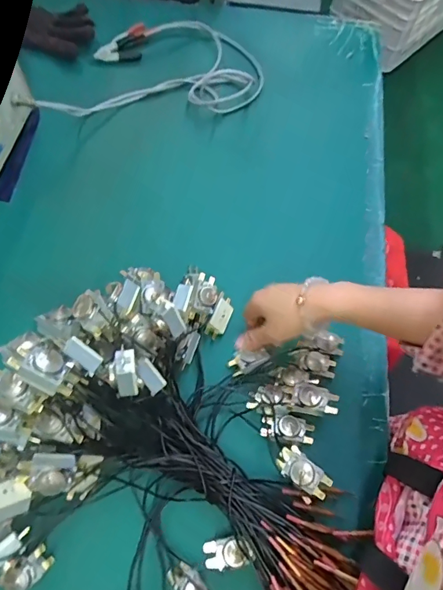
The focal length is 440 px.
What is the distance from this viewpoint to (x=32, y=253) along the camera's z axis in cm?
65.8

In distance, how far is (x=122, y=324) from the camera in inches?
17.57

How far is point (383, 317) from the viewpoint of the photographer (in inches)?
15.84

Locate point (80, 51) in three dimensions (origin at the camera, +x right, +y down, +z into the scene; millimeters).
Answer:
(-231, -400, 719)

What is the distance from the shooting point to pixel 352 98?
71.6 cm

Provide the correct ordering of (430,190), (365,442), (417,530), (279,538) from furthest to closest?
(430,190) > (365,442) > (279,538) > (417,530)

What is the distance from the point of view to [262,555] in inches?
17.16

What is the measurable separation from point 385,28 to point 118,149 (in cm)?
132.8

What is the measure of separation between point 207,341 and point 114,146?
0.355 meters

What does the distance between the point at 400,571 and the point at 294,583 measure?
0.372 ft

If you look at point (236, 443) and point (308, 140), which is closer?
point (236, 443)

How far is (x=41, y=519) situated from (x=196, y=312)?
27.2cm

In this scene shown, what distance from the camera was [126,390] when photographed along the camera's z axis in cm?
41.5

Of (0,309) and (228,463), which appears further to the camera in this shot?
(0,309)

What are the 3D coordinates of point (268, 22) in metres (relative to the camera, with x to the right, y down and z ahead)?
(0.081, -0.473, 0.759)

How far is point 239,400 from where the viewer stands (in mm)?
515

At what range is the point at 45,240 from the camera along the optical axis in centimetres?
66.8

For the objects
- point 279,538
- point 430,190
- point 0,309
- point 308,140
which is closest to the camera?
point 279,538

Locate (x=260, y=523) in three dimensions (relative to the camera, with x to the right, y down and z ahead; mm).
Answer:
(39, 230, 440)

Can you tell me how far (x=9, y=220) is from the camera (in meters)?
0.638

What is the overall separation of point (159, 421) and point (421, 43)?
6.415 ft

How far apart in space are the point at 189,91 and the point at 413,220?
1.641 metres

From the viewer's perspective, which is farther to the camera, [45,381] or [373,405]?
[373,405]
